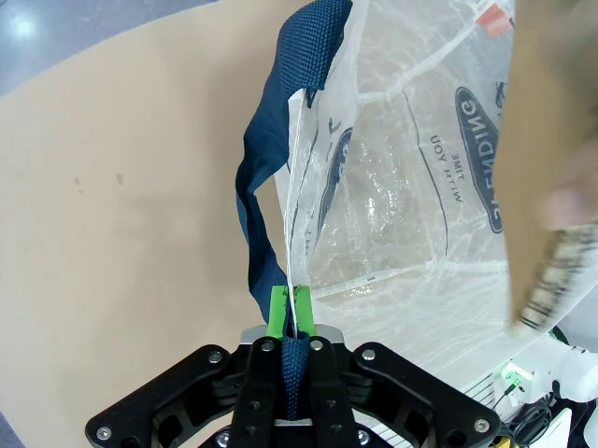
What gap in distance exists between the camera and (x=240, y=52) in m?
0.34

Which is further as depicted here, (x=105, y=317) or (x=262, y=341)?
(x=105, y=317)

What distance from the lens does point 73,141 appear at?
12.11 inches

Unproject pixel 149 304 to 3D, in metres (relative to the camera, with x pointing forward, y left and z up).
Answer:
(0.341, 0.173, -0.070)

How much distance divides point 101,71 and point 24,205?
181mm

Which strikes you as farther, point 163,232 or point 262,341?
point 163,232

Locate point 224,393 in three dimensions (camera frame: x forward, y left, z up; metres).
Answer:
(0.105, 0.028, -0.052)

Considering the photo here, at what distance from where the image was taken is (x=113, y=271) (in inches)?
13.02

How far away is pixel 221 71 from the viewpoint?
0.34 m

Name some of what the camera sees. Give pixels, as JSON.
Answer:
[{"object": "navy handle", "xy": [267, 137]}]

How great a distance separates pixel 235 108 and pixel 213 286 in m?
0.20

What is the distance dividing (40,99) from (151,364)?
34.6 cm

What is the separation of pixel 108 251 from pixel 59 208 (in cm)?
8.1

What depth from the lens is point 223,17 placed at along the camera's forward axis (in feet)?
1.08

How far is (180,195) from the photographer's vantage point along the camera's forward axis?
0.34 m

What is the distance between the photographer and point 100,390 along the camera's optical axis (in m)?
0.33

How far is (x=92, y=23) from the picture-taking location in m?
0.29
